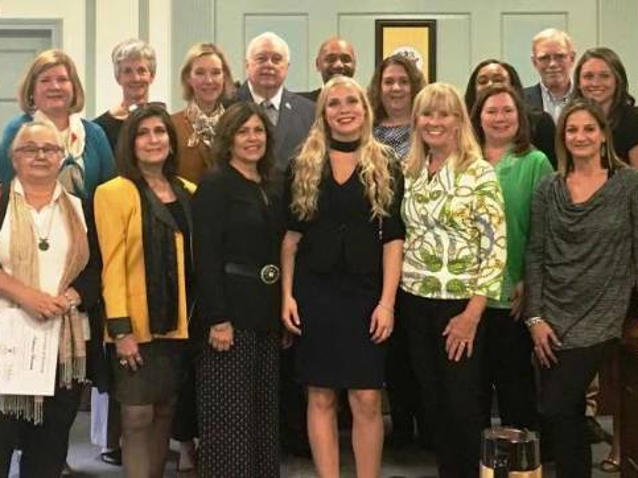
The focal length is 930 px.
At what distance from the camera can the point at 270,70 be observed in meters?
3.74

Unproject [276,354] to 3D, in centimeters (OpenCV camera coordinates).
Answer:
(-15, 40, 317)

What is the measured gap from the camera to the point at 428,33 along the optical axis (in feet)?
21.6

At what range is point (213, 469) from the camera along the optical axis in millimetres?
3077

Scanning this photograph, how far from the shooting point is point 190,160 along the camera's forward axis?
3537 millimetres

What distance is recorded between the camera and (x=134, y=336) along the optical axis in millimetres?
2952

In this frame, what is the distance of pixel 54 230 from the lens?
2815 mm

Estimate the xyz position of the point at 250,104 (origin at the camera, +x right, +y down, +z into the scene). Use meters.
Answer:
(-0.23, -0.45, 3.12)

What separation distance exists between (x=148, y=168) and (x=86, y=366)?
682 millimetres

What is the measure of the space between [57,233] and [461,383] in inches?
55.2

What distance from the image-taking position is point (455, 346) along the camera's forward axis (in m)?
3.08

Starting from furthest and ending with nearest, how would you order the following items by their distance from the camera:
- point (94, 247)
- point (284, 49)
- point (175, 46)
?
point (175, 46) → point (284, 49) → point (94, 247)

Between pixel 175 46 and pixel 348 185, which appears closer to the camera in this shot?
pixel 348 185

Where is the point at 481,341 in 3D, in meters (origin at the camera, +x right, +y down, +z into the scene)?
(0.54, 0.34, 3.15)

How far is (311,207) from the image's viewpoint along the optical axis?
305cm

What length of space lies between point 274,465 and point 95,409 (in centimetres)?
102

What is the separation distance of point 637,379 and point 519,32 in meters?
3.89

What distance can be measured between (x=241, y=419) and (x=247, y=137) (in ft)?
3.07

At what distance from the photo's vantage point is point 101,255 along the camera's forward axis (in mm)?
2932

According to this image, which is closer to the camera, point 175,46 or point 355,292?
point 355,292

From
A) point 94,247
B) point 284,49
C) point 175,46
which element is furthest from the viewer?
point 175,46

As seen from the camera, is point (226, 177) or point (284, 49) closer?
point (226, 177)

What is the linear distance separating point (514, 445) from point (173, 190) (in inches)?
86.2
